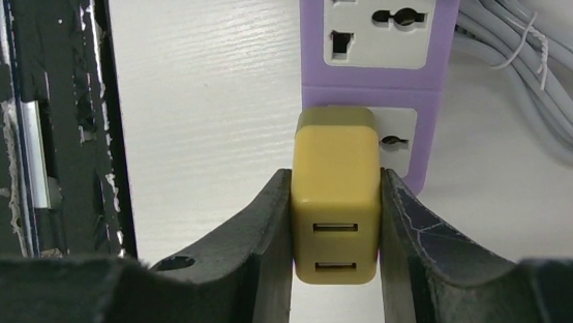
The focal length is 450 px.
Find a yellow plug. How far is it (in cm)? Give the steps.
Position in the image: (336, 147)
Edge pixels: (335, 107), (335, 284)
Size in pixels = 284 - 107 = 177 px
Physical size: about 5.5 cm
Depth = focal length * physical size / size in pixels = 450 * 5.5 / 177 = 14.0 cm
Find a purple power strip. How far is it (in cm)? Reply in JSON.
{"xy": [374, 11], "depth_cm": 13.2}
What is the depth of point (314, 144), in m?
0.134
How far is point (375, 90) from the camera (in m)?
0.145
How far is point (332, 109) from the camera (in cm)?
14.6
